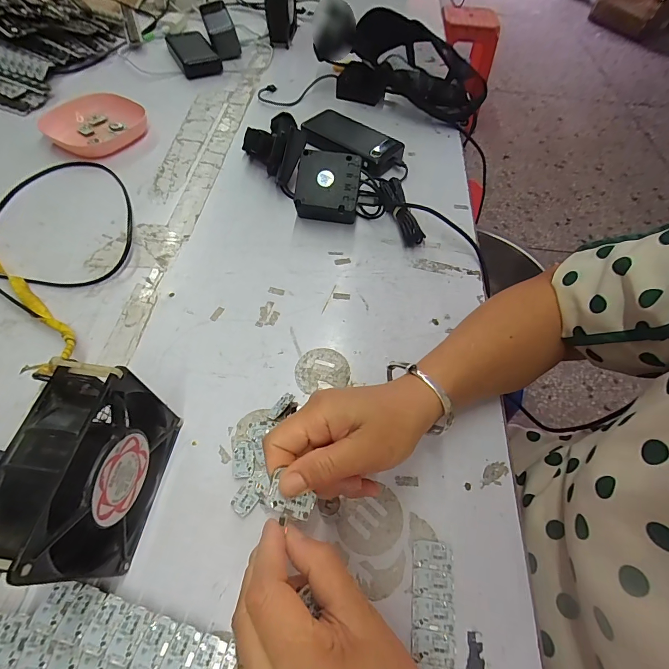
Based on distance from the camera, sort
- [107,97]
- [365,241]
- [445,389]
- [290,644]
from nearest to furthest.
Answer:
1. [290,644]
2. [445,389]
3. [365,241]
4. [107,97]

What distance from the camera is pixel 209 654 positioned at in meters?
0.233

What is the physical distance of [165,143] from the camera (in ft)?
1.873

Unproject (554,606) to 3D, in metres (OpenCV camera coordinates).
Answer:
(0.172, 0.213, 0.277)

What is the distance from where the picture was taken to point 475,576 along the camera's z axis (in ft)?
0.891

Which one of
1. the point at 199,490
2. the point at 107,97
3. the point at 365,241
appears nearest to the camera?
the point at 199,490

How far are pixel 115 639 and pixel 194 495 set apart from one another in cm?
9.5

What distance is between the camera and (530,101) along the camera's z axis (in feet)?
7.038

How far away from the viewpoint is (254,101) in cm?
63.9

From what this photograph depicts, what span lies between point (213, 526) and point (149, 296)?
25.8 cm

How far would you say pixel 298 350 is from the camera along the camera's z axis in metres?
0.374

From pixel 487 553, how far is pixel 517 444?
0.649 feet

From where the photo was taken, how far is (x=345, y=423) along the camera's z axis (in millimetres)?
230

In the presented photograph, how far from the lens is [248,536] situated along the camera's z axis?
28.1 cm

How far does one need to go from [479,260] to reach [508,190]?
1.564 m

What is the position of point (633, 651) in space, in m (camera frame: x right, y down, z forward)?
(0.165, 0.175, 0.195)

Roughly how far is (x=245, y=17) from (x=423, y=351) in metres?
0.989

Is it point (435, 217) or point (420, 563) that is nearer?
point (420, 563)

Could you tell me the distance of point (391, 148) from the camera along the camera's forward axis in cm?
52.8

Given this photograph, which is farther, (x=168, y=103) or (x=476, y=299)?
(x=168, y=103)

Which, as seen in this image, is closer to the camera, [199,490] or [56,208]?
[199,490]

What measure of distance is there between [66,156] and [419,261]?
0.539 metres

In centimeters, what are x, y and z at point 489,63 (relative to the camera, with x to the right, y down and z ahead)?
(72.4, -126.7, 165.6)
